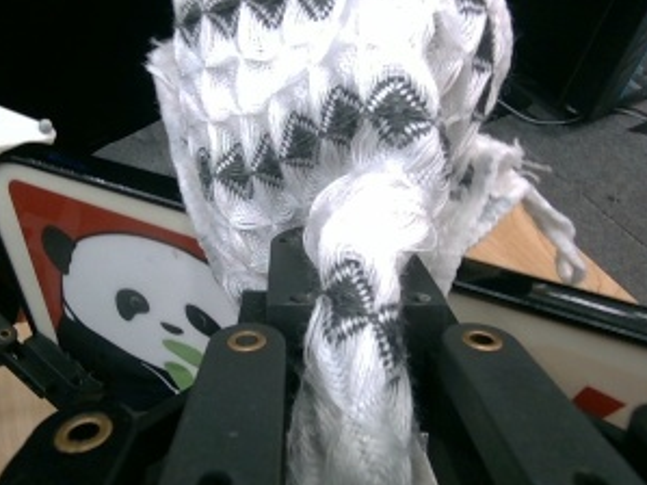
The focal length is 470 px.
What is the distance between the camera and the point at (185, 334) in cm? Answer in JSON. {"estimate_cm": 15.7}
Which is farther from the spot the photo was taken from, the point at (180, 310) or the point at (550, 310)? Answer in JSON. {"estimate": "point at (180, 310)"}
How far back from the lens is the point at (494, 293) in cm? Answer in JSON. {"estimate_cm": 9.0}
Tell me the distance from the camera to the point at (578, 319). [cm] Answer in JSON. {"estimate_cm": 10.5}
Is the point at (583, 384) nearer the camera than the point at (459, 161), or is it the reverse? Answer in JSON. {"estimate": "point at (459, 161)"}
